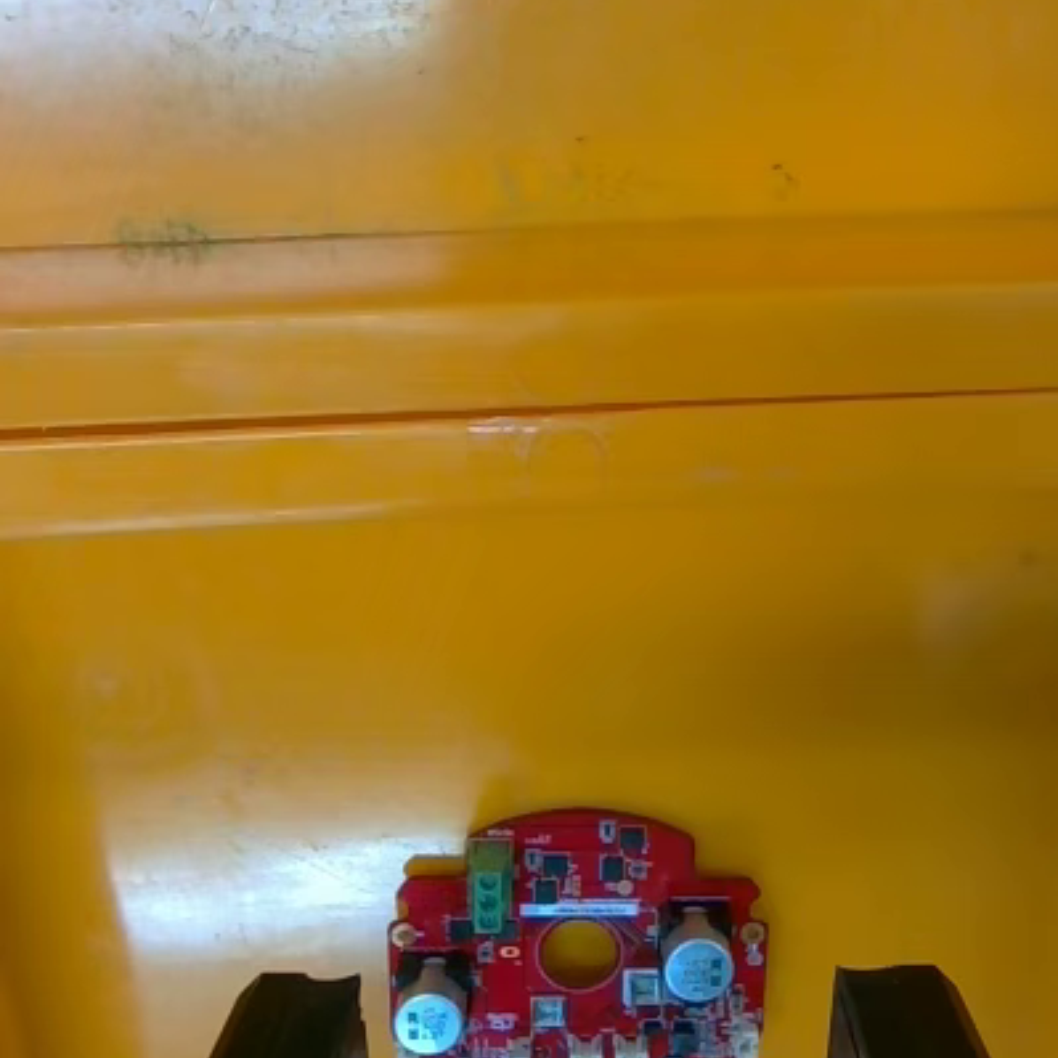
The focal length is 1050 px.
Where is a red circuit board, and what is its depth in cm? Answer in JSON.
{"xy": [579, 974], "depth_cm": 25.3}
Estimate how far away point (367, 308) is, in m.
0.143
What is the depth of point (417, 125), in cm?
19.4
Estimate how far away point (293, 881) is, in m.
0.251
